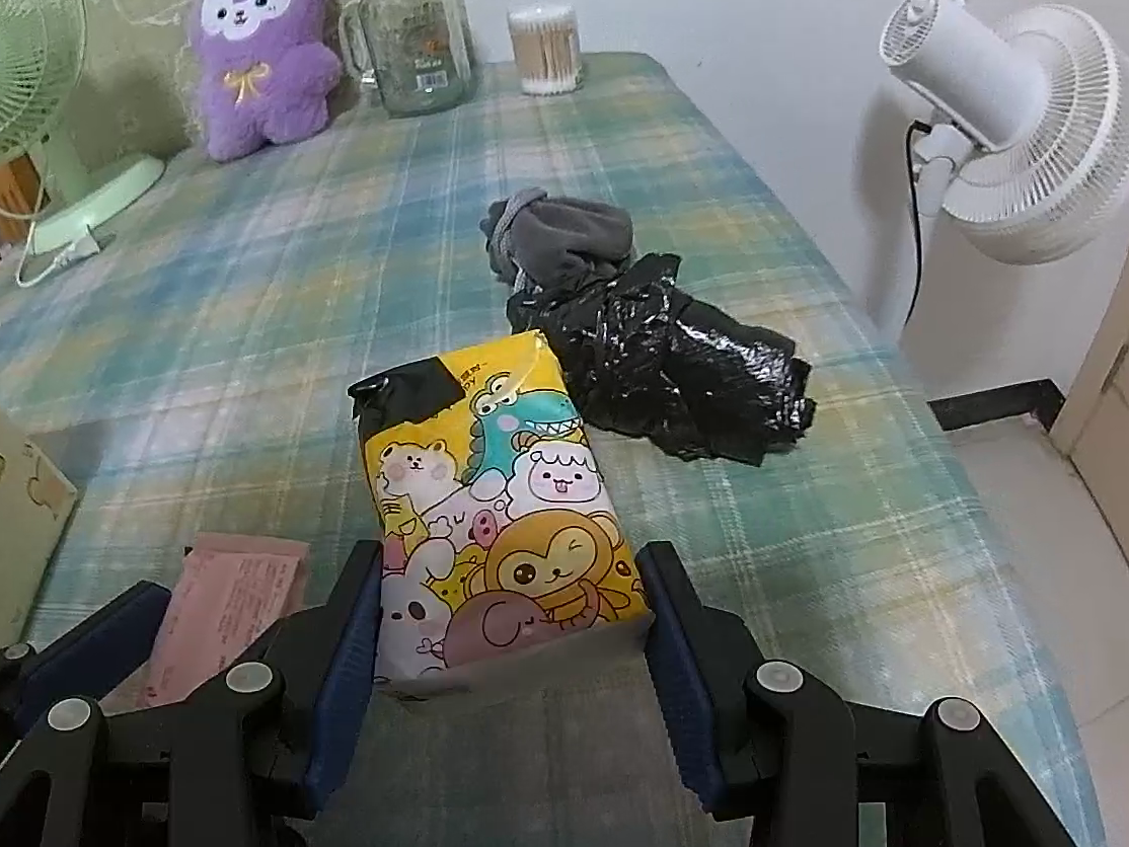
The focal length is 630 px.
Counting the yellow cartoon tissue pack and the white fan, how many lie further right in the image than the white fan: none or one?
none
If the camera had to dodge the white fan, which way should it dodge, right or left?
left
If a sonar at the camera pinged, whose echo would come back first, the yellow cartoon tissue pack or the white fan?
the yellow cartoon tissue pack
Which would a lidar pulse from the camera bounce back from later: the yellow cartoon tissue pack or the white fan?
the white fan
